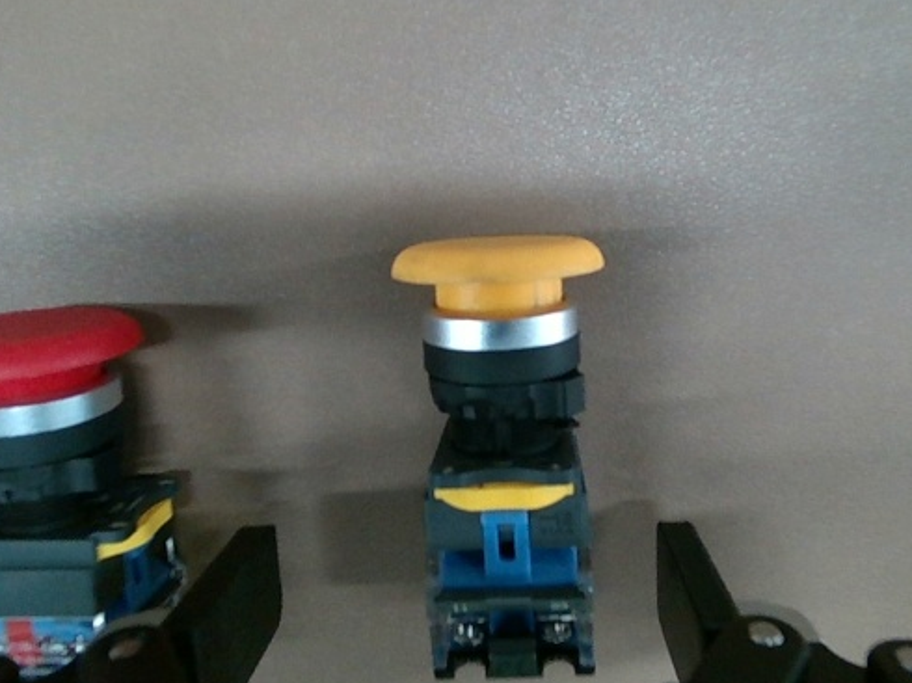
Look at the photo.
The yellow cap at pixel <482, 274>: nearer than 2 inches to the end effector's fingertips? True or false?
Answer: False.
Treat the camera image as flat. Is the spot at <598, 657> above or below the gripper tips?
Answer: Below.
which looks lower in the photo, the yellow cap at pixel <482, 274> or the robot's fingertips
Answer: The robot's fingertips.
